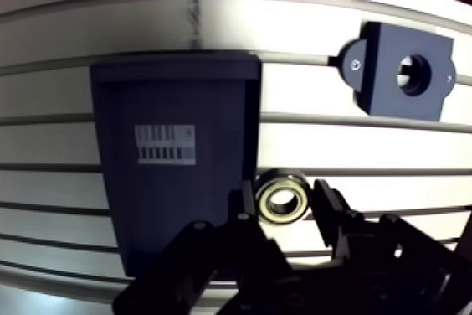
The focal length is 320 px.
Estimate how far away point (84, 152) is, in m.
0.275
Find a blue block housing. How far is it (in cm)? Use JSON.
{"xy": [380, 87], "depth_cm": 22.4}
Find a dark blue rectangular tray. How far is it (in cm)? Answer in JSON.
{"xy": [168, 209], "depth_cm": 29.4}
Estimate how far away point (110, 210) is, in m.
0.266
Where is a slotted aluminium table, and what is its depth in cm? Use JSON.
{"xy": [361, 151], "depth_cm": 27.5}
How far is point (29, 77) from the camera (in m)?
0.243
